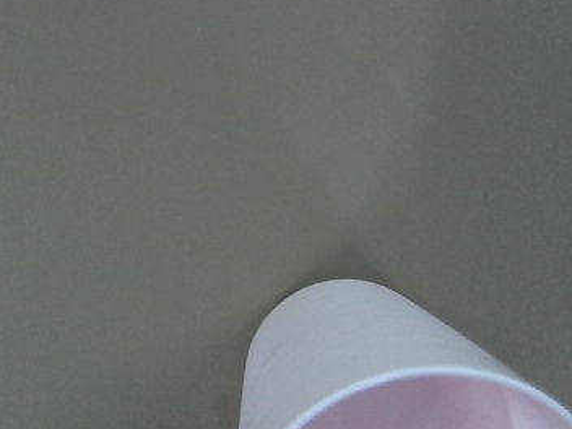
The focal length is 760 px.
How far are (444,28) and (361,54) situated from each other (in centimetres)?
2.4

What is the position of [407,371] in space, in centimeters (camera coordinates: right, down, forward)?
(2.5, 3.2, 16.3)

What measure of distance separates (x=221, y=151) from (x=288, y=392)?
7.6 cm

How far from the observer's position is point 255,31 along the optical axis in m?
0.211

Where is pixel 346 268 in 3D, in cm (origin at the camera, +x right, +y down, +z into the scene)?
(1.8, 1.6, 23.0)

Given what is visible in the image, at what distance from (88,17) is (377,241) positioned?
0.106 meters

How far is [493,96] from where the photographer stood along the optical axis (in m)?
0.223

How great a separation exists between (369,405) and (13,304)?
0.109 m

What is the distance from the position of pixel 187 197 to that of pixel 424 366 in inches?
3.42

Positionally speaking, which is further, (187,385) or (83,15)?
(187,385)

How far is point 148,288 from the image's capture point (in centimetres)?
22.4

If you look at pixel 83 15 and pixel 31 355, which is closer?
pixel 83 15

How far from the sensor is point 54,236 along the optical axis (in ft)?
0.712

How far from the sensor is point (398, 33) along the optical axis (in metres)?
0.216

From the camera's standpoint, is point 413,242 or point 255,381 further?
point 413,242

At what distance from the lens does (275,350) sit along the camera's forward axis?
0.656 feet

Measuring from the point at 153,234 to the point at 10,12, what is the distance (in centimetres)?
7.5

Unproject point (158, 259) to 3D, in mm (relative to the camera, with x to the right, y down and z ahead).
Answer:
(-38, 13, 222)

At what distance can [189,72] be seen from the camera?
0.211 metres

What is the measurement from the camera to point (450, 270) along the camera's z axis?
0.769 feet

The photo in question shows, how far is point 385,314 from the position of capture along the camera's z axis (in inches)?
7.75
